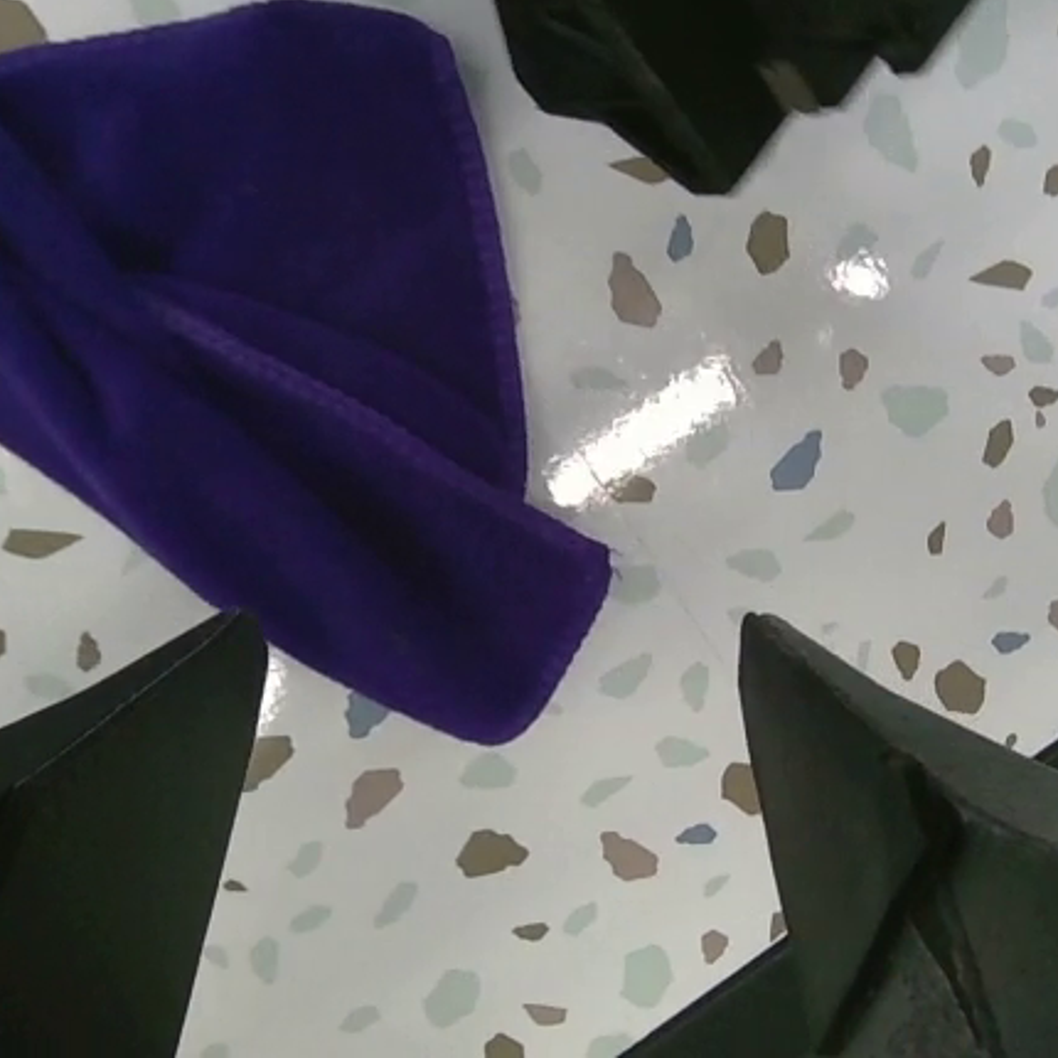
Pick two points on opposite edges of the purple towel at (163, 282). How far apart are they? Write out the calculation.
True size ≈ 12.8 cm
Endpoints: (45, 471), (337, 6)
Size in the image = √((337 - 45)² + (471 - 6)²) = 549 px
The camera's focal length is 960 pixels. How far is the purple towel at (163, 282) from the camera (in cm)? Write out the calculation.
Depth = focal length × true size / size in the image = 960 × 12.8 / 549 = 22.4 cm
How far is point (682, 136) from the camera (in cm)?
13.3
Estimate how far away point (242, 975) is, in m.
0.27
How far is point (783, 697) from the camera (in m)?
0.12
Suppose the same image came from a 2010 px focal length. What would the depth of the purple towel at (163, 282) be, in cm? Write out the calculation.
Depth = focal length × true size / size in the image = 2010 × 12.8 / 549 = 46.9 cm
